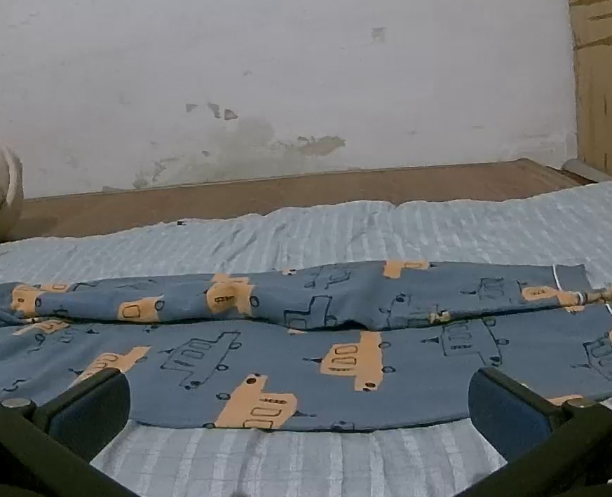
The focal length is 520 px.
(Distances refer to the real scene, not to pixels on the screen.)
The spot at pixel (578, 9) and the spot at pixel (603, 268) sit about 1209 mm from each other.
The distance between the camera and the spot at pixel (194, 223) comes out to 824 mm.
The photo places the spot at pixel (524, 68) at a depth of 1437 mm.
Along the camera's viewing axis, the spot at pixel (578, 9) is 1291 mm out.
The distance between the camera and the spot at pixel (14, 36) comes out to 1568 mm.
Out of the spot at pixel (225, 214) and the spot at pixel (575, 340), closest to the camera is the spot at pixel (575, 340).
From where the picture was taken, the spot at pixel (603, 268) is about 470 mm away.
